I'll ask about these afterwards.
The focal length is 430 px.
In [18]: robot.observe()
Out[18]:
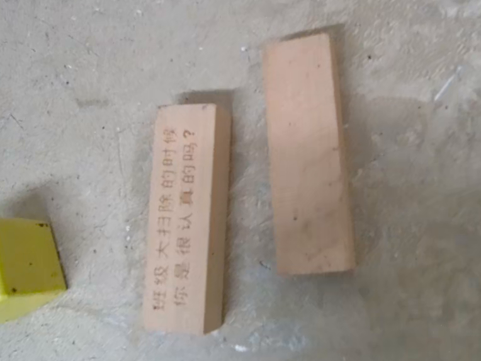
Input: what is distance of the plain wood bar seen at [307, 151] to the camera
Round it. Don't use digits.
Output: six inches
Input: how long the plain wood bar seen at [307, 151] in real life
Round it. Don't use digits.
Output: three inches
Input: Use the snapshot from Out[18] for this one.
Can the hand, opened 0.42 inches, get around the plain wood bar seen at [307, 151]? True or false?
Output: false
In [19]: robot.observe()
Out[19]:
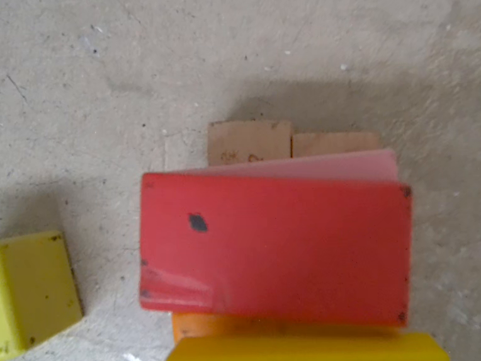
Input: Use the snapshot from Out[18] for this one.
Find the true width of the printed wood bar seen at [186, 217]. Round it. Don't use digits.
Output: one inch
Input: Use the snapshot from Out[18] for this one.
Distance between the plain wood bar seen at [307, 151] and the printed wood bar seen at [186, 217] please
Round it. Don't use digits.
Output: two inches
